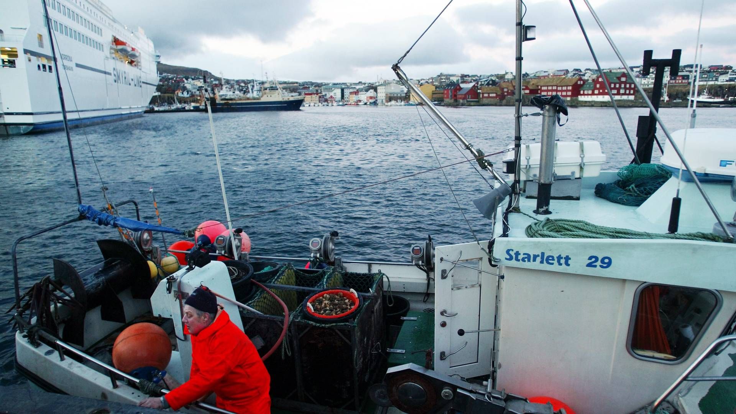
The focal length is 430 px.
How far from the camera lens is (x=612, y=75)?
47.6 m

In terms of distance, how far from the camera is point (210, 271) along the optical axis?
503cm

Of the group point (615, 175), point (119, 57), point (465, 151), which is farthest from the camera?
point (119, 57)

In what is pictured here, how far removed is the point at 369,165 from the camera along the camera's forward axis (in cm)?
3459

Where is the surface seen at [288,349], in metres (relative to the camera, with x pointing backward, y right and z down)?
(-5.32, -0.99, 1.76)

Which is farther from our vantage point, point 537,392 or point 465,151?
point 465,151

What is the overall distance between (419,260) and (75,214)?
21.4 metres

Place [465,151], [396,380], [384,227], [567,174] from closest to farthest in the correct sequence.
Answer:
[396,380] < [567,174] < [384,227] < [465,151]

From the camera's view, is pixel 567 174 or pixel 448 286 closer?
pixel 448 286

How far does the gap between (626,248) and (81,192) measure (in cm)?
2979

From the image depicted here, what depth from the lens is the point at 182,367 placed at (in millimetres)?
5527

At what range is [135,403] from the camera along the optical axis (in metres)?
4.85

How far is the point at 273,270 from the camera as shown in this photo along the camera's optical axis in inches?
261

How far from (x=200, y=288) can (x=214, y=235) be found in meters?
6.12

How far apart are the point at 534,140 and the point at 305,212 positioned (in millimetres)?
29699

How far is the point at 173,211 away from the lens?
865 inches

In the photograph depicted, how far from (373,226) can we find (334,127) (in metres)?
54.9

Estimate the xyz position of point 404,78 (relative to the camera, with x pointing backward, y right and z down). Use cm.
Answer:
(-706, 60, -211)

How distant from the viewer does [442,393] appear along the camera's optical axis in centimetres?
425

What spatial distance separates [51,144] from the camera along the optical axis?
45062 mm

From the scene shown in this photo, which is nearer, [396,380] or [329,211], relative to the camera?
[396,380]

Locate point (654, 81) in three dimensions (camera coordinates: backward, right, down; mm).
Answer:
(-8938, 5974, -2614)

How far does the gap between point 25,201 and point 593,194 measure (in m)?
27.8
